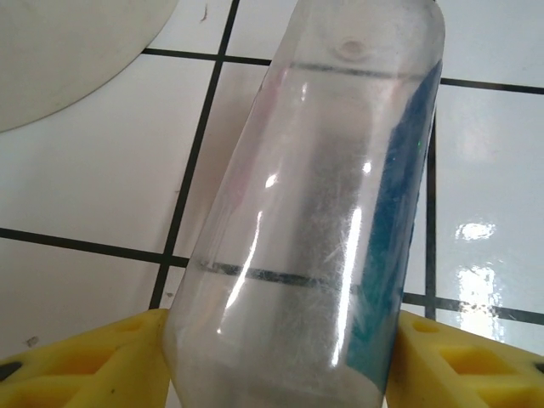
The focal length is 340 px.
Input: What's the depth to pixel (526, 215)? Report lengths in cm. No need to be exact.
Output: 13 cm, roughly.
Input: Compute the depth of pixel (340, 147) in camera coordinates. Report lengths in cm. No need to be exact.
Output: It's 8 cm away.
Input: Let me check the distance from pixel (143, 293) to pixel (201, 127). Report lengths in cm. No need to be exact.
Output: They're about 7 cm apart.
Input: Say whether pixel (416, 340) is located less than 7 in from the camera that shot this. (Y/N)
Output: Y
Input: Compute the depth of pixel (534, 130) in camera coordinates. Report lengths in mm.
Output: The camera is 141 mm from pixel (534, 130).
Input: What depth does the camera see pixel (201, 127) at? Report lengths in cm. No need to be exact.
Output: I'd say 15 cm.
